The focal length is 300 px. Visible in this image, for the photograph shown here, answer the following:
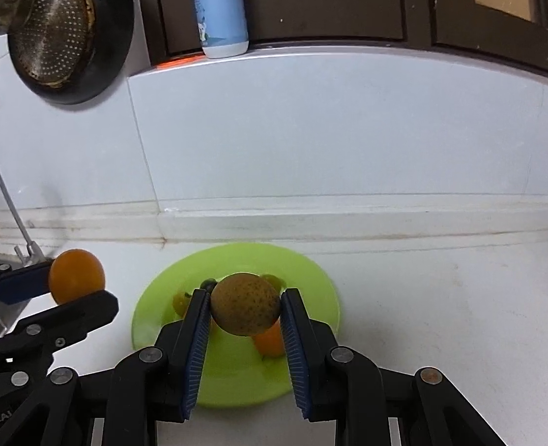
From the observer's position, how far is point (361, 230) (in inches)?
16.08

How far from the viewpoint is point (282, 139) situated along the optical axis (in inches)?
14.23

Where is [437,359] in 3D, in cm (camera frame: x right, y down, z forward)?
(16.5, 13.3, 24.7)

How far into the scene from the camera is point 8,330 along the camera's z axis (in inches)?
11.13

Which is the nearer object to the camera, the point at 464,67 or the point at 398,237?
the point at 464,67

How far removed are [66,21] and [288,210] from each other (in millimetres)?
383

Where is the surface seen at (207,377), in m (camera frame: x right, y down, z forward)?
(-0.057, 0.140, 0.244)

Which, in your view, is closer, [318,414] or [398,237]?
[318,414]

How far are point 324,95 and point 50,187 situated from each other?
1.530ft

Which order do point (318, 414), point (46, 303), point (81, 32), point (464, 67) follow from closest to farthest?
point (318, 414) < point (81, 32) < point (464, 67) < point (46, 303)

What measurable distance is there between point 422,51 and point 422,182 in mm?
180

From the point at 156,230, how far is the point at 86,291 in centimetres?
30.0

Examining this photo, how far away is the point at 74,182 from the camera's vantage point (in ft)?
1.357

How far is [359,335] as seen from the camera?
0.285 metres

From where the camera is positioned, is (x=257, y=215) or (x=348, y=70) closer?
(x=348, y=70)

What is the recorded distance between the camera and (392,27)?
0.325 m

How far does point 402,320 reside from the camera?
0.965 ft

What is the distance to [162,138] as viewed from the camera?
14.47 inches

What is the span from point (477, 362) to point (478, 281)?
123mm

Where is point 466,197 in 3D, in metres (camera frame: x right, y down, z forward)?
(0.286, -0.035, 0.382)

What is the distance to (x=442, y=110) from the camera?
321mm

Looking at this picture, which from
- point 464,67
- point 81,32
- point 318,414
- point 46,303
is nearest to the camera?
point 318,414

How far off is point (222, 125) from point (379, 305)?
0.921 feet
